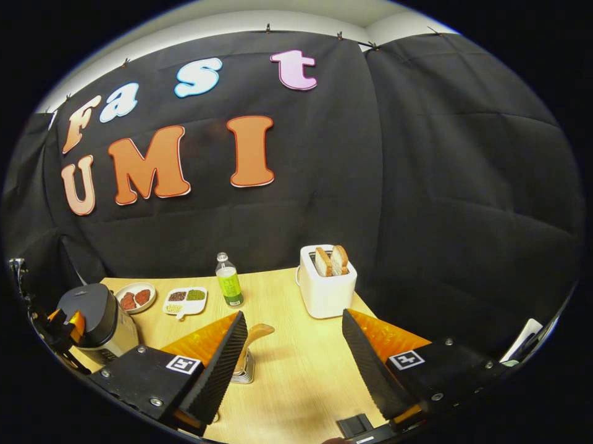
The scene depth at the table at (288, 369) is 0.321 metres.
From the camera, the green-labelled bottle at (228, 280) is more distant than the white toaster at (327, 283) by 0.078 metres.
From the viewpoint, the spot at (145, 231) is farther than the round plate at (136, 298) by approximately 0.124 metres.
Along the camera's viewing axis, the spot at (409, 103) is 0.534 metres out.
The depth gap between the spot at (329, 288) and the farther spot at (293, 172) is 0.268 metres.
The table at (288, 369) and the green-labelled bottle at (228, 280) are 0.319 metres apart.
